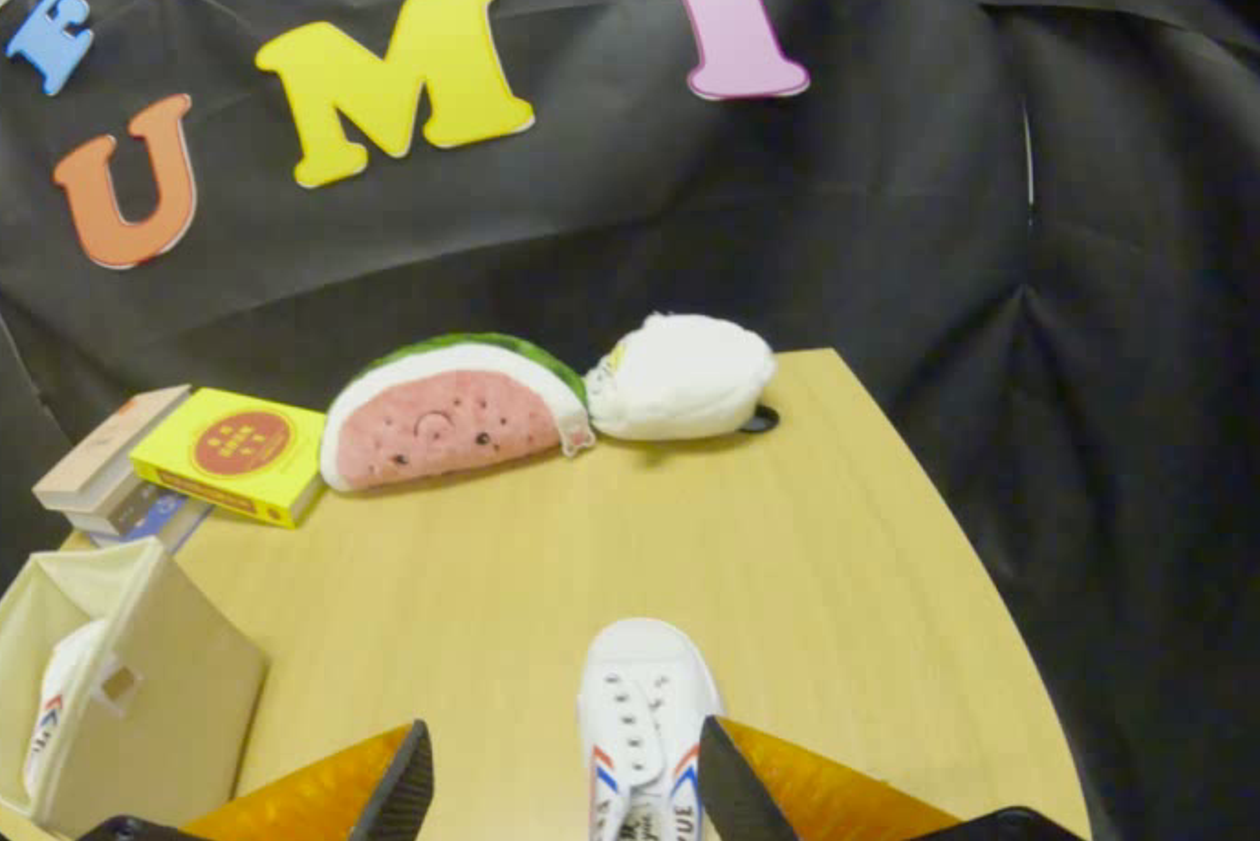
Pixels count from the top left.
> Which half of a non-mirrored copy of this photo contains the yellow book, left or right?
Left
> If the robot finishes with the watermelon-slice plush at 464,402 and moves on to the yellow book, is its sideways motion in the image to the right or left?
Left
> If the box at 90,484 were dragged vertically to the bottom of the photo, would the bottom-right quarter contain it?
No
